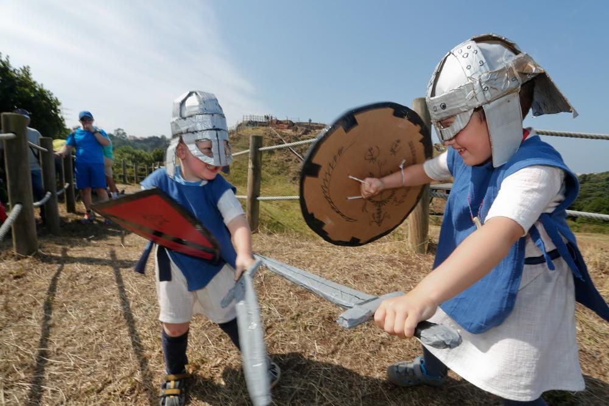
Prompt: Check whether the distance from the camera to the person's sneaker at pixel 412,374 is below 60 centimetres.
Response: Nope.

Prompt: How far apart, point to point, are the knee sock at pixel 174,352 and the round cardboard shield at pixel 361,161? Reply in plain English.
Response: Straight-line distance, the knee sock at pixel 174,352 to the round cardboard shield at pixel 361,161: 75.0 centimetres.

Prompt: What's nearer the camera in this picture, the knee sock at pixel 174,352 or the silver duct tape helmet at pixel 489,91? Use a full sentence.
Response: From the camera's viewpoint, the closer of the knee sock at pixel 174,352 and the silver duct tape helmet at pixel 489,91 is the silver duct tape helmet.

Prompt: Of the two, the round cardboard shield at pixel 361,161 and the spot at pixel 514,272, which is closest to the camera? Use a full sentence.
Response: Of the round cardboard shield at pixel 361,161 and the spot at pixel 514,272, the one in front from the camera's view is the spot at pixel 514,272.

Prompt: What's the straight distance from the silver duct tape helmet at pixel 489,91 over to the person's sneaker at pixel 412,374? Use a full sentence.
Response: Measured in 3D, the distance from the silver duct tape helmet at pixel 489,91 to the person's sneaker at pixel 412,374 is 77.7 centimetres.

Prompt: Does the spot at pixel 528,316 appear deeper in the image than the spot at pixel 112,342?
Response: Nope.

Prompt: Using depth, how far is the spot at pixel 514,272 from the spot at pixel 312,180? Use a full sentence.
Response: The distance of the spot at pixel 514,272 from the spot at pixel 312,180 is about 52.4 centimetres.

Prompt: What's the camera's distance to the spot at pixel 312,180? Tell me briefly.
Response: The depth of the spot at pixel 312,180 is 108.8 centimetres.

